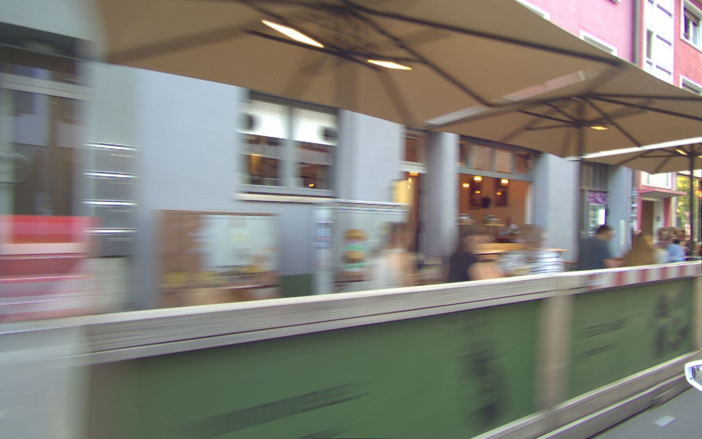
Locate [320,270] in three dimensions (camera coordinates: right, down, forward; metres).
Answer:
(-0.51, 0.72, 5.50)

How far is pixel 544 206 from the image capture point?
904cm

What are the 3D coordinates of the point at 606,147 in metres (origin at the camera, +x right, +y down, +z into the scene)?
(4.22, -1.19, 6.00)

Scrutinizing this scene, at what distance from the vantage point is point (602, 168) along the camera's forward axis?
37.1 feet

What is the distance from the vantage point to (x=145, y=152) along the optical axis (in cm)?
458

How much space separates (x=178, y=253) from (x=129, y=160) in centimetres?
127

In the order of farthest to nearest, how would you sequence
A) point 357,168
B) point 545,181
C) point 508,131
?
point 545,181 → point 357,168 → point 508,131

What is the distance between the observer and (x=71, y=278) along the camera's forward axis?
14.0 feet

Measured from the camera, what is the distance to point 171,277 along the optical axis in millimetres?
4478

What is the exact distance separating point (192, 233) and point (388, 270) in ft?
9.23

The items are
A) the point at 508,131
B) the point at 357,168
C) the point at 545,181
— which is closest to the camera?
the point at 508,131

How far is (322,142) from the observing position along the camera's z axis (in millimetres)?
6173

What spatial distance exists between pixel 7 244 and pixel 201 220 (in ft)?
7.63

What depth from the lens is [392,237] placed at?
10.5ft

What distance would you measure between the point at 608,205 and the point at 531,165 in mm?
3952

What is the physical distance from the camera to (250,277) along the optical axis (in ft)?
16.1

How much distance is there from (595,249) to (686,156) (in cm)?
353

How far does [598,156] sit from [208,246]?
290 inches

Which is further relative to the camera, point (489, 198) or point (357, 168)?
point (489, 198)

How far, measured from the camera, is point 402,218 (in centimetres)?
618

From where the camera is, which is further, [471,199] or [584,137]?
[471,199]

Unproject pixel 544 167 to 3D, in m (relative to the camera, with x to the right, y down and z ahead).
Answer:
(4.79, -1.31, 9.01)
